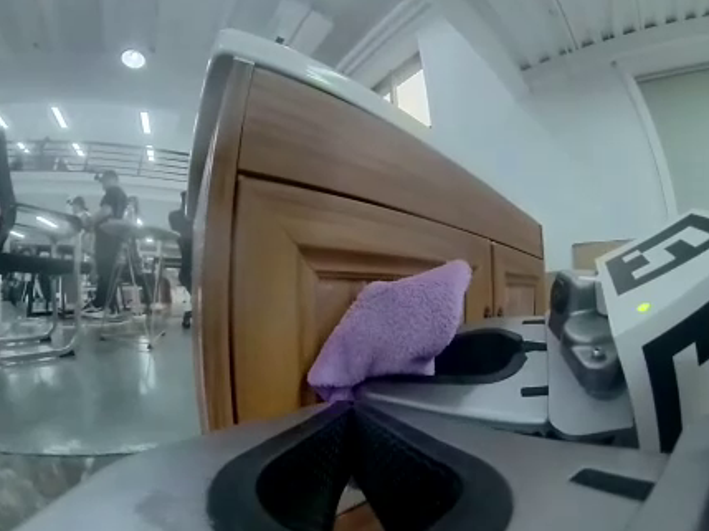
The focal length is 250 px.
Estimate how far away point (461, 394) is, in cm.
9.9
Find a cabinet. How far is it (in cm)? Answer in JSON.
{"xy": [290, 257], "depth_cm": 13.0}
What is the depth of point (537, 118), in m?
1.84
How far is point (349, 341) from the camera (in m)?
0.12
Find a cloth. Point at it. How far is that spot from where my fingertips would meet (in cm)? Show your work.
Where the fingertips would meet: pixel (360, 395), depth ≈ 11.0 cm
Cloth: pixel (395, 328), depth ≈ 11.9 cm
Forward = object depth − fingertip depth = 11.9 − 11.0 = 0.9 cm
Right of the fingertips ≈ 1.8 cm
Down from the fingertips ≈ -3.0 cm
Distance = √(forward² + right² + down²) = √(0.9² + 1.8² + (-3.0)²) = 3.6 cm
